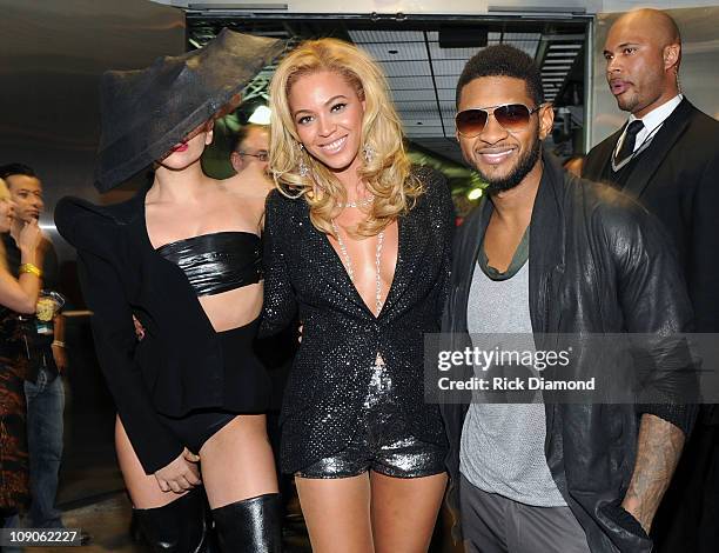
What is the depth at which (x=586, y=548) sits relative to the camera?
82.6 inches

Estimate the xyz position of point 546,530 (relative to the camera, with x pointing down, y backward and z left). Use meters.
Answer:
(0.60, -2.14, -0.44)

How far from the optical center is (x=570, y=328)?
83.0 inches

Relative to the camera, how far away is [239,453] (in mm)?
2750

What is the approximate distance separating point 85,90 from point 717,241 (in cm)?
402

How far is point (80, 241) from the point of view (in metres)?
2.76

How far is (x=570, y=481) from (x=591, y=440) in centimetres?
11

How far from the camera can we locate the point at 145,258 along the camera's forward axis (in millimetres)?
2719

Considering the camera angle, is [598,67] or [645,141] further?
[598,67]

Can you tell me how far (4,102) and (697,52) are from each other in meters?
4.35

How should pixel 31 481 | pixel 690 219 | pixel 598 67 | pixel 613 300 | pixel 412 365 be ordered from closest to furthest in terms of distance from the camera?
1. pixel 613 300
2. pixel 412 365
3. pixel 690 219
4. pixel 31 481
5. pixel 598 67

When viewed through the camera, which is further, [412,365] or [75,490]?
[75,490]

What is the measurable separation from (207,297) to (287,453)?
0.54 meters

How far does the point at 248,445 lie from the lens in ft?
9.06

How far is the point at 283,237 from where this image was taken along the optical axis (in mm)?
2727

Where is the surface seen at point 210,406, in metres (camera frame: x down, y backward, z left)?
(0.40, -2.74, 0.45)

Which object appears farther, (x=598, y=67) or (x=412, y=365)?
(x=598, y=67)

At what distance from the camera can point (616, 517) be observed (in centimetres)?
204

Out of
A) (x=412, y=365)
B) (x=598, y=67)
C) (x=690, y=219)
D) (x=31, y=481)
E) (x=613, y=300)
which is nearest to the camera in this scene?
(x=613, y=300)

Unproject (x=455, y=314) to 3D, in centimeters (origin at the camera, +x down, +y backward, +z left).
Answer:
(10, -235, -25)

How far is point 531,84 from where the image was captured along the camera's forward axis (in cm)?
228

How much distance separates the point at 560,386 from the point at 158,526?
1469 millimetres

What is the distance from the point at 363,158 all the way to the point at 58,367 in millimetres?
2710
